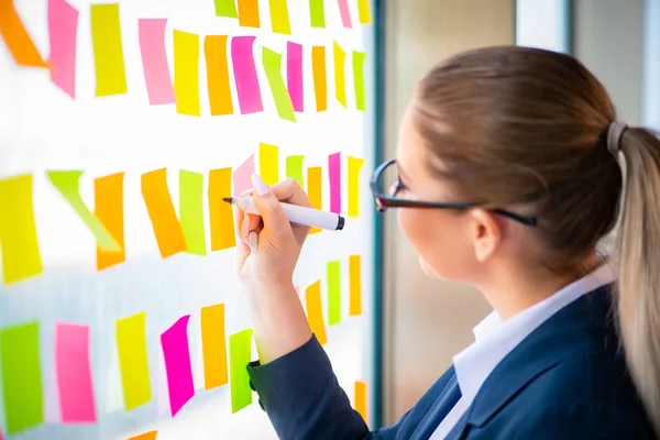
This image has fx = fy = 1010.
Length of the marker pen (longest side)?
A) 0.105 m
B) 0.183 m
A) 0.105 m
width of the marker pen?
A) 0.015 m
B) 0.026 m
A) 0.015 m
If you measured the magenta sticky note seen at (178, 364) with a tape, what would you get along its longest side?
A) 0.041 m
B) 0.021 m
C) 0.163 m
D) 0.082 m
D) 0.082 m
The yellow sticky note seen at (186, 73) length?
A) 0.072 m
B) 0.036 m
C) 0.051 m
A) 0.072 m
In actual size, not how it looks in the picture, is the orange sticky note seen at (110, 217) or the eyeglasses bigger?
A) the orange sticky note
B) the eyeglasses
B) the eyeglasses
